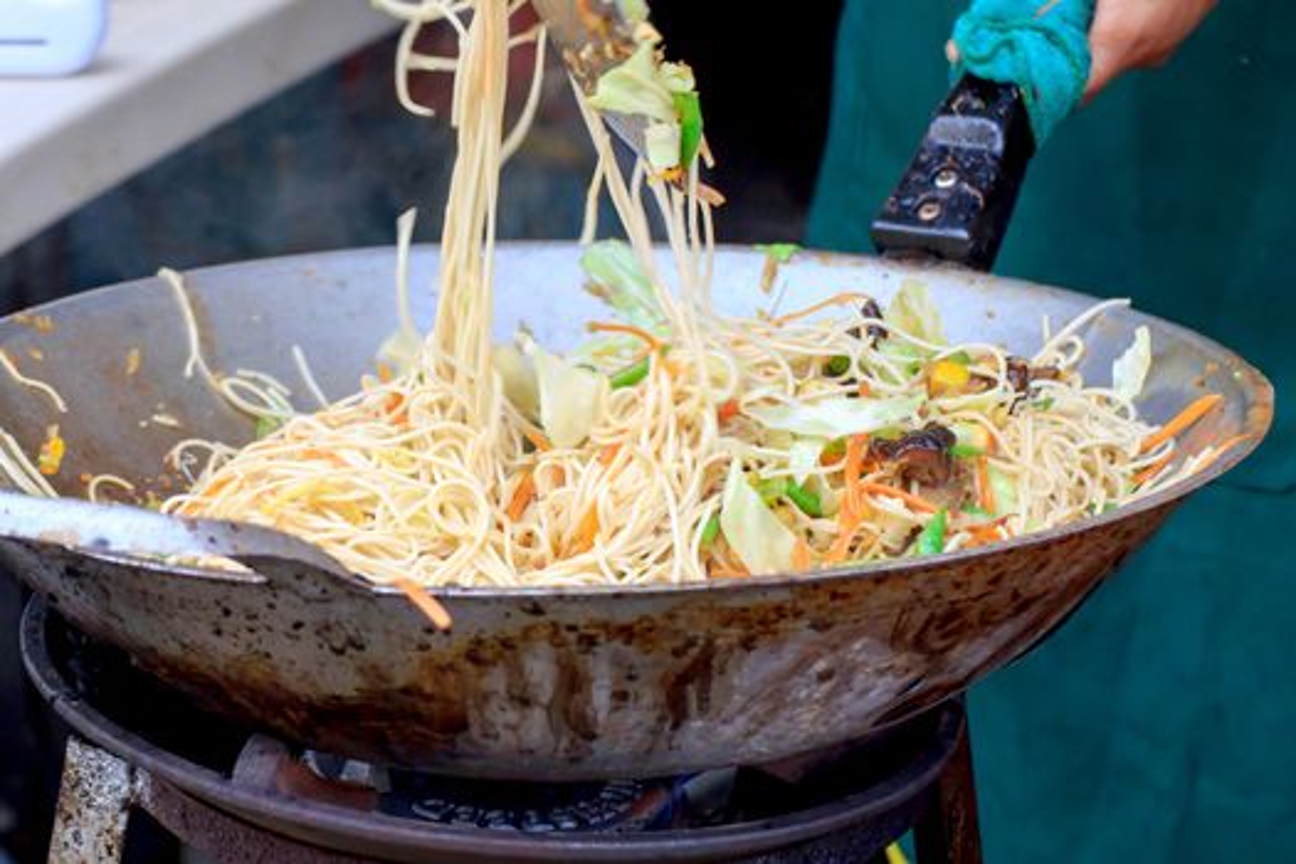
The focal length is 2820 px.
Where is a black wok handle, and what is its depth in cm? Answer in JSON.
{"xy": [961, 178], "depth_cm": 110.8}
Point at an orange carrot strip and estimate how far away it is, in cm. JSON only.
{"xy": [823, 304], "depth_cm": 117.3}
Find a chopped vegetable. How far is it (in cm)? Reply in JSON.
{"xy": [838, 415], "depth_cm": 107.1}
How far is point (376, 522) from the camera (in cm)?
105.0
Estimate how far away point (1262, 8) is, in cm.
132.7
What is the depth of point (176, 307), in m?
1.143
